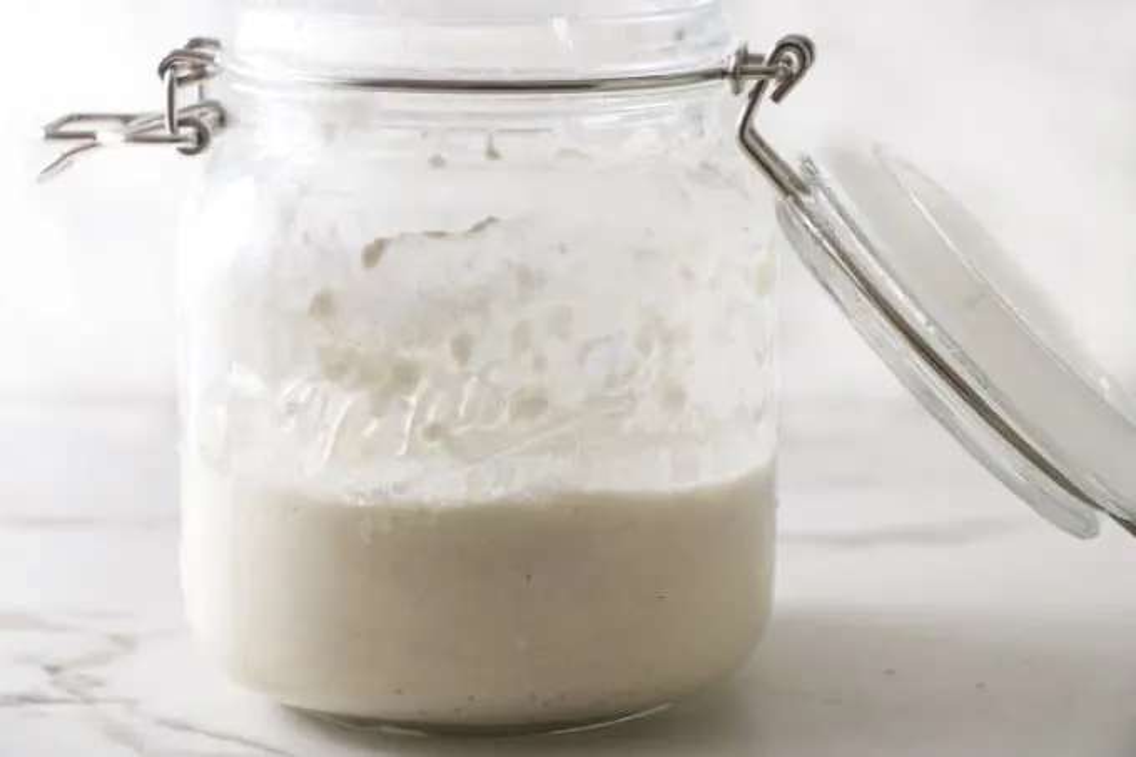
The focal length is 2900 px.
What would the metal clamp @ column 207, row 116 measure tip to tip? Give it in cm. Number only.
=> 14.4
What would the jar neck measure tip to tip? Give it in cm. Number only.
=> 9.0
